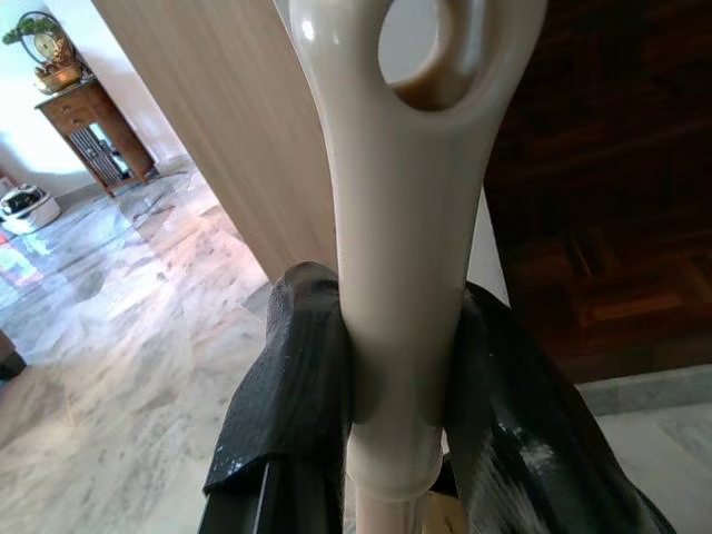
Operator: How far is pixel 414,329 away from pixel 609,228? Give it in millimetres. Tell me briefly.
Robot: Pixel 414,329 and pixel 609,228 are 850 millimetres apart.
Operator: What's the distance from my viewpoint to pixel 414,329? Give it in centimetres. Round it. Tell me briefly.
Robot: The camera is separated from pixel 414,329 by 7 centimetres.
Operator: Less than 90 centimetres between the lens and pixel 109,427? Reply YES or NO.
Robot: NO.
